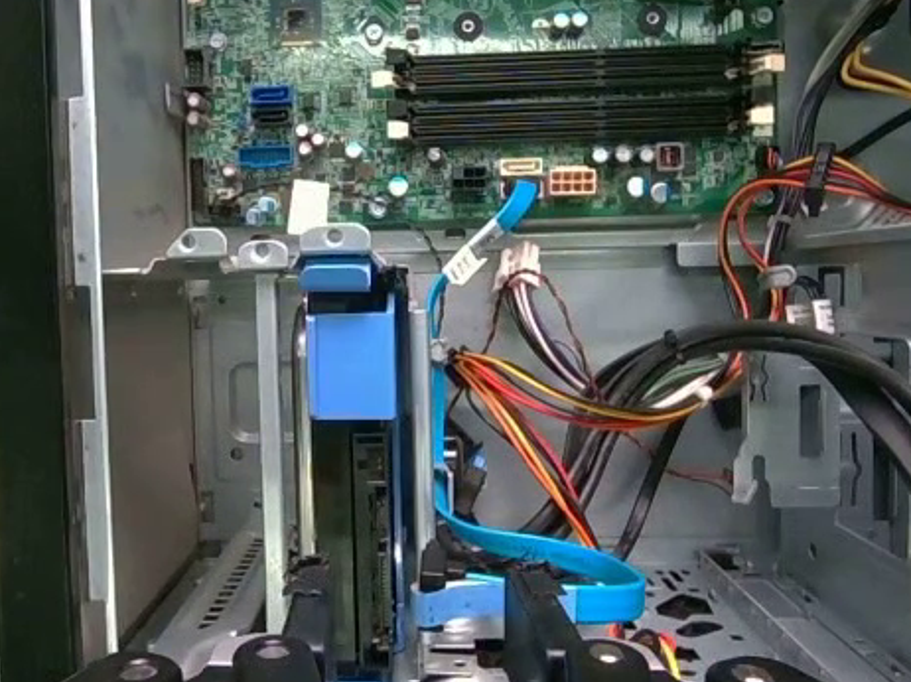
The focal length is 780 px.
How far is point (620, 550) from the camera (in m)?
0.320
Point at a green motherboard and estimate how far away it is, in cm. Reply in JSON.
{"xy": [424, 30], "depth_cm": 32.5}
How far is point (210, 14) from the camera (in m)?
0.330
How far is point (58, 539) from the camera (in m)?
0.181
